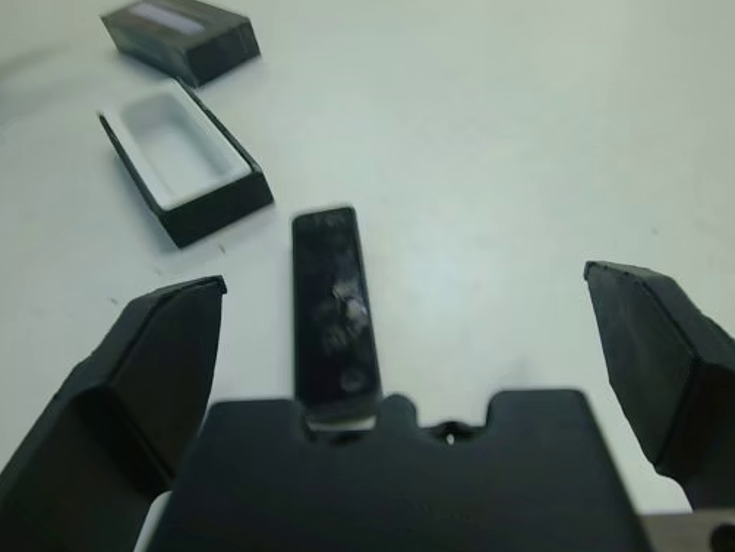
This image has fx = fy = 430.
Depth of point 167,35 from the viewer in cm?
~30.3 cm
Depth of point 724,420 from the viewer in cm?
~6.6 cm
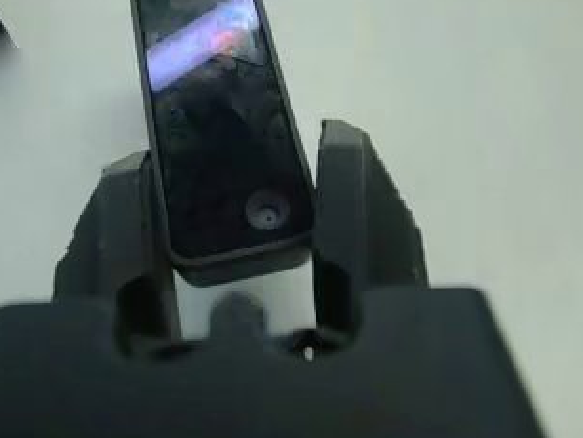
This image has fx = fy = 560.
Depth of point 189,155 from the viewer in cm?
~11.1 cm
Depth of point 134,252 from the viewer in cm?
~8.3 cm
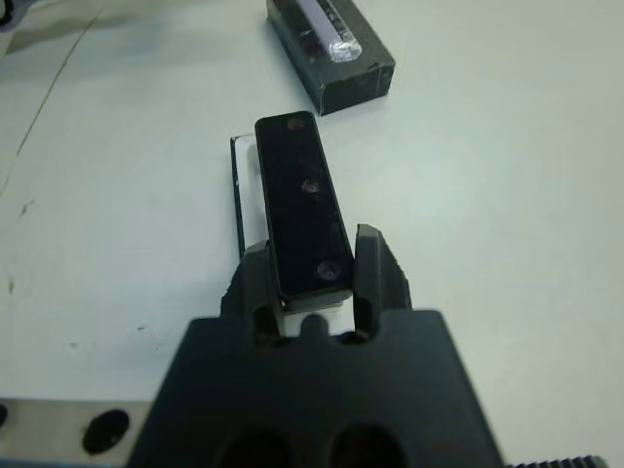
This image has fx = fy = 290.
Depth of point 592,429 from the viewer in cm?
~14.2 cm
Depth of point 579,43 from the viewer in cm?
~23.6 cm
